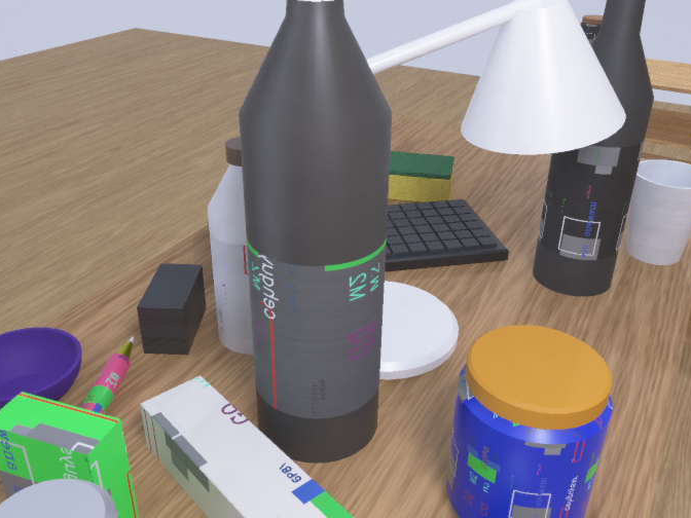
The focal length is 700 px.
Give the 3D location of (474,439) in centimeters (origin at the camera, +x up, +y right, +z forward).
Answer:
(-10.2, 7.3, 39.8)

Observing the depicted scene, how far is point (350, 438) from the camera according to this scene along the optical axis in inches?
18.75

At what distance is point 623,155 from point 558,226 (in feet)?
0.282

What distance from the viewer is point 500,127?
0.510m

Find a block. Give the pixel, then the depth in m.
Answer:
(172, 308), 0.560 m

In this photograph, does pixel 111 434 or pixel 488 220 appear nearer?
pixel 111 434

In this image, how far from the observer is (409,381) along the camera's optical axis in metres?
0.556

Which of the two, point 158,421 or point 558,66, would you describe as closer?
point 158,421

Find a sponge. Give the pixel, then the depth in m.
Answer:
(420,177), 0.837 m

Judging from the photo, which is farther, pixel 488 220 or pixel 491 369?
pixel 488 220

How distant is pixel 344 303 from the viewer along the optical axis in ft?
1.378

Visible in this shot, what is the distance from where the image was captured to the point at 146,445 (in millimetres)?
491

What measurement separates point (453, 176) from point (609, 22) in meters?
0.370

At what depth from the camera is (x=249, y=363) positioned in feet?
1.882

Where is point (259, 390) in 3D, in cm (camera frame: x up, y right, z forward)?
(-8.9, -5.8, 47.7)

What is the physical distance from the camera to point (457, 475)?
426mm

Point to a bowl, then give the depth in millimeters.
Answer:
[17, 367], 551 millimeters

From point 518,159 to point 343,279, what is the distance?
0.641 meters

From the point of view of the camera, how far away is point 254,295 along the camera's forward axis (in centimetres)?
43.9

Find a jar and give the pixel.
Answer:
[528,426]

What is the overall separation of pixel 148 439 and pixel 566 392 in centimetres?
27.8
